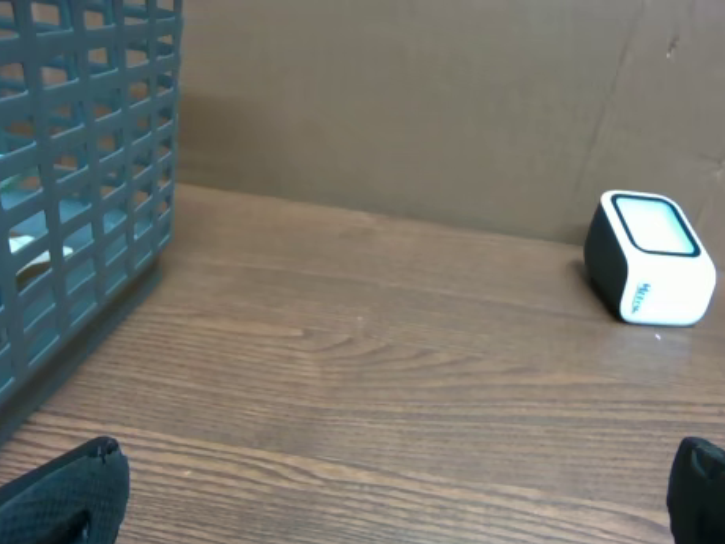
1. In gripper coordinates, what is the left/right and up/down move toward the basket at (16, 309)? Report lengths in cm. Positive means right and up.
-18.1, -4.7
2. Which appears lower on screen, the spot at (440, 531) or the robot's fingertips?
the spot at (440, 531)
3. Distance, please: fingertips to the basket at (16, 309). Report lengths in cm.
23.7
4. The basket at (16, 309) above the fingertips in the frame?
yes
